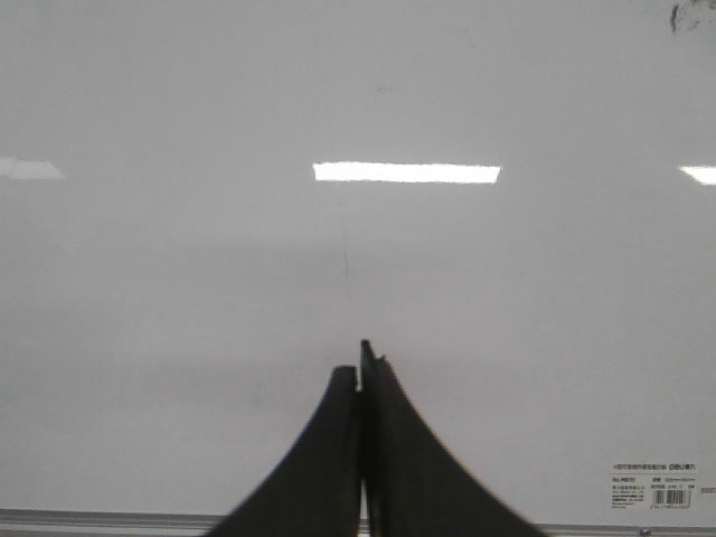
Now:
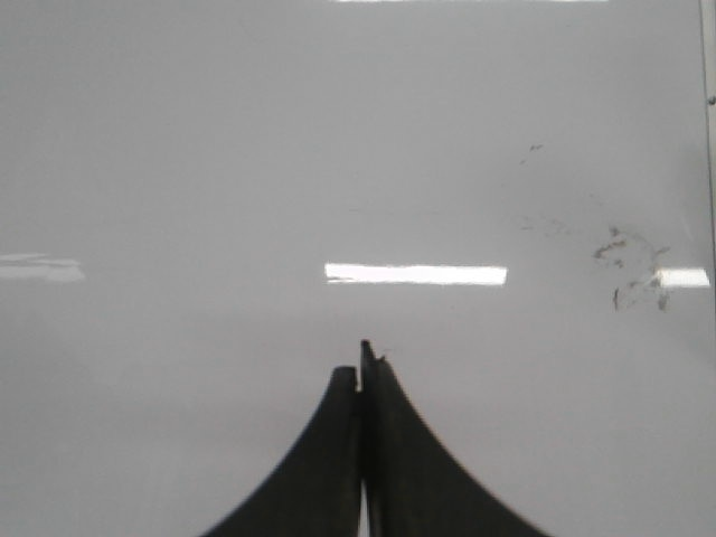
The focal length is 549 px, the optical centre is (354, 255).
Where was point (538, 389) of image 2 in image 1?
[569, 136]
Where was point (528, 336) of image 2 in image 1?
[561, 68]
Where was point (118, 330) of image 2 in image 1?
[39, 65]
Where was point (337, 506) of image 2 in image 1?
on the gripper
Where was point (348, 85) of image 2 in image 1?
out of view
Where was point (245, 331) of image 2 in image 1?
[202, 66]
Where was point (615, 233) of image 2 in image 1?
out of view
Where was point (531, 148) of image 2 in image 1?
out of view
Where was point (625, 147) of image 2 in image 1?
out of view
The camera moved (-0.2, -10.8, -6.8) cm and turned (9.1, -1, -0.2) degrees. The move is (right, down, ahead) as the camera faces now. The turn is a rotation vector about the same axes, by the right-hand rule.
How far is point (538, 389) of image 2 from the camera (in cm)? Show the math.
In image 1: (569, 136)
Lens distortion: small
With the camera's turn undone = (569, 136) rotated by (-9.1, 1, 0.2) degrees = (576, 225)
Disparity in y = 225 − 389 = -164 px
Pixels from centre = 225 − 255 = -30 px
Depth = (focal length × move down − pixels from centre × move ahead) / disparity = (549 × (-10.8) − (-30) × (-6.8)) / (-164) = (-5929.2 − 204) / (-164) = -6133.2 / (-164) = 37.4 cm
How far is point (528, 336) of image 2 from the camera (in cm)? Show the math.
In image 1: (561, 68)
Lens distortion: small
With the camera's turn undone = (561, 68) rotated by (-9.1, 1, 0.2) degrees = (564, 161)
Disparity in y = 161 − 336 = -175 px
Pixels from centre = 161 − 255 = -94 px
Depth = (focal length × move down − pixels from centre × move ahead) / disparity = (549 × (-10.8) − (-94) × (-6.8)) / (-175) = (-5929.2 − 639.2) / (-175) = -6568.4 / (-175) = 37.5 cm
